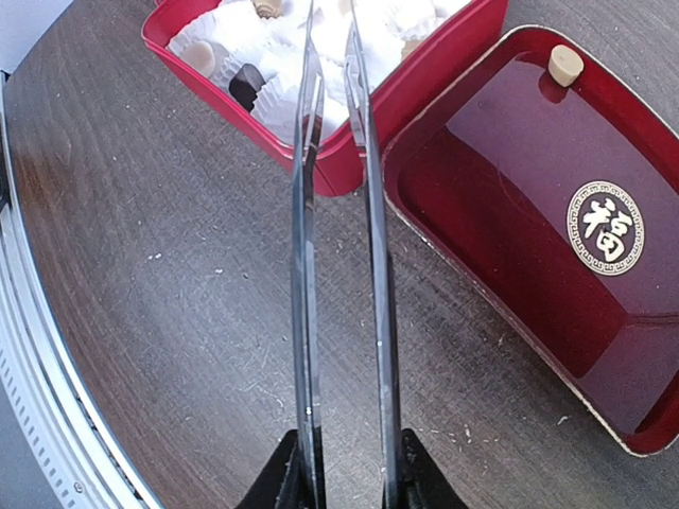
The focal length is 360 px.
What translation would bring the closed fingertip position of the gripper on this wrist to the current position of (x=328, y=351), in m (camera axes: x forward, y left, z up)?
(0.099, 0.010, 0.000)

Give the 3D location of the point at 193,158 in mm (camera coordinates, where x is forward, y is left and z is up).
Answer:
(228, 104, 64)

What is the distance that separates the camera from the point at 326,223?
0.665ft

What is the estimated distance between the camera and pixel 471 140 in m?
0.192

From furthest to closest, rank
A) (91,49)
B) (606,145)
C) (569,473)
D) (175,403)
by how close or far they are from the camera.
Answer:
(91,49) → (175,403) → (606,145) → (569,473)

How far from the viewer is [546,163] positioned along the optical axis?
0.182 m

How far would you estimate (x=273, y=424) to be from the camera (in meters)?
0.189

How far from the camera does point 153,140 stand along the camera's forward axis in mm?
240

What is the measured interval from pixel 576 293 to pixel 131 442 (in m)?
0.307

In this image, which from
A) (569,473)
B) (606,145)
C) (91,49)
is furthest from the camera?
(91,49)

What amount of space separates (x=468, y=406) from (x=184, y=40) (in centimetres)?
30.8

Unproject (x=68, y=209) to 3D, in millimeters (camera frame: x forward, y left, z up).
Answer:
(249, 241, 37)

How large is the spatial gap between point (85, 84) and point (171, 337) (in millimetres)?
284

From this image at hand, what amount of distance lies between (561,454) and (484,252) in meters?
0.127

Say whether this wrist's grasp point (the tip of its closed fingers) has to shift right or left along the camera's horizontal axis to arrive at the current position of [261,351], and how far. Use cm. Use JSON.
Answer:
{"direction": "left", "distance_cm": 4.9}

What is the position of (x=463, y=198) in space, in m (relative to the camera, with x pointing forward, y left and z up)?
(0.188, -0.065, 0.029)

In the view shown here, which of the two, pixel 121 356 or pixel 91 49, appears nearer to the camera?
pixel 121 356

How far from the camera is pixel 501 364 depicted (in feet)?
0.566

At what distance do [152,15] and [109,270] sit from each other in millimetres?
187

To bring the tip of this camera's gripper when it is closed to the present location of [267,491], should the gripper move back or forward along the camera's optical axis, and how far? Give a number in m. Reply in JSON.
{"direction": "back", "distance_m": 0.031}

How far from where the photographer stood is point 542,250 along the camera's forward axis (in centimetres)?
17.5

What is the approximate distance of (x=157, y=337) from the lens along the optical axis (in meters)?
0.212

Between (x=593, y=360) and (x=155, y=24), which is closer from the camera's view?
(x=593, y=360)

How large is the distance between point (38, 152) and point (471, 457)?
0.464 m

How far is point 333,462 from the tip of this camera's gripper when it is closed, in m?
0.109

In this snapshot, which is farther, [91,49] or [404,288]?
[91,49]

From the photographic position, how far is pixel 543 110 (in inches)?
7.35
